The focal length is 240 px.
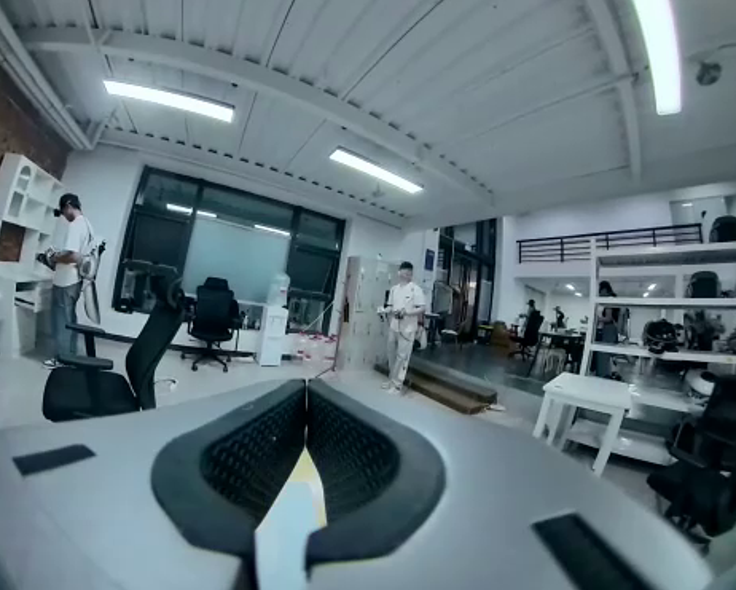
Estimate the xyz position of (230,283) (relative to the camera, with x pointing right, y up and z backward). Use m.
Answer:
(-2.289, 0.156, -3.555)

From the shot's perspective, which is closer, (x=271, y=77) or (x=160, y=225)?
(x=271, y=77)

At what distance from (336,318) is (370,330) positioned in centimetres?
72.4

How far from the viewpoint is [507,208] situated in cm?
334.5

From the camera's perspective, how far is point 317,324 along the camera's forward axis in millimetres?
4644

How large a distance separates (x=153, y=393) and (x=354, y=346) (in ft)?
10.717

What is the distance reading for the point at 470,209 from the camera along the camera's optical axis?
3855 mm

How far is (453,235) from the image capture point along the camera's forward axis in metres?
5.909

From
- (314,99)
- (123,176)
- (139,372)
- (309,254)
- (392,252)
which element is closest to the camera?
(139,372)

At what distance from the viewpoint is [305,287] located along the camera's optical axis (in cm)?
439.9

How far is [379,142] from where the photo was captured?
2.194 meters

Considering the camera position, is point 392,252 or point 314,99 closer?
point 314,99

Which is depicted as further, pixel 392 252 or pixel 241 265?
pixel 392 252

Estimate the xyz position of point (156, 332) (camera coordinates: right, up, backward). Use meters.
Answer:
(-1.133, -0.252, -0.994)

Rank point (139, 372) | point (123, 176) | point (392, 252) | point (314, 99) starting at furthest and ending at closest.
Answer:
point (392, 252) > point (123, 176) > point (314, 99) > point (139, 372)

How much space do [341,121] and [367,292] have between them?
2779mm

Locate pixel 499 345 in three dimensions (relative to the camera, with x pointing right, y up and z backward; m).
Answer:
(3.597, -1.400, -6.482)

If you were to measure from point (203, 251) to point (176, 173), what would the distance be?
1.453 meters

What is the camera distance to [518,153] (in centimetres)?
237.4

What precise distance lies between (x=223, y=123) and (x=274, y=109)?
792 millimetres

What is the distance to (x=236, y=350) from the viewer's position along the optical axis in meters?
3.342

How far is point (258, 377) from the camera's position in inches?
111.84

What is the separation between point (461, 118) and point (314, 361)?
11.937ft
